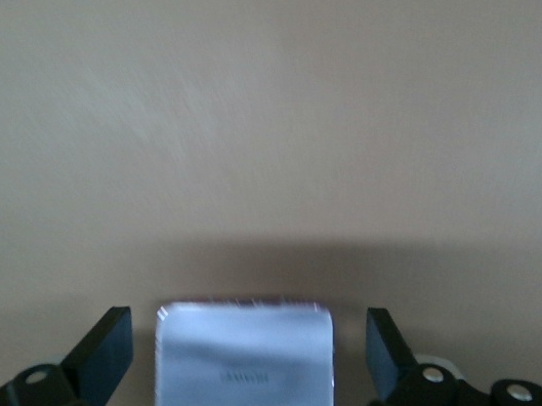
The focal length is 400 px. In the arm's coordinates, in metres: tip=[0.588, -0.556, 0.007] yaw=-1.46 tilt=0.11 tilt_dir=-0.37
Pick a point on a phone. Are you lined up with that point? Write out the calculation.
Phone: pixel (245, 368)
Spot straight below the gripper: (249, 316)
Offset right in the picture ≈ -0.002 m
Offset up in the picture ≈ -0.018 m
Picture right, in the arm's axes = (cos(yaw), sin(yaw)) = (cos(-1.46), sin(-1.46)) = (0.111, -0.994)
Picture up, in the arm's axes = (-sin(yaw), cos(yaw)) = (0.994, 0.111)
Move = offset right · picture right + offset up · picture up = -0.002 · (0.111, -0.994) + (-0.018) · (0.994, 0.111) = (-0.018, 0.000) m
Goal = tip + move = (0.588, -0.556) + (-0.018, 0.000) = (0.570, -0.556) m
Length of the move = √((-0.018)² + 0.000²) = 0.018 m
Lined up (within 0.02 m)? 0.018 < 0.02, so yes
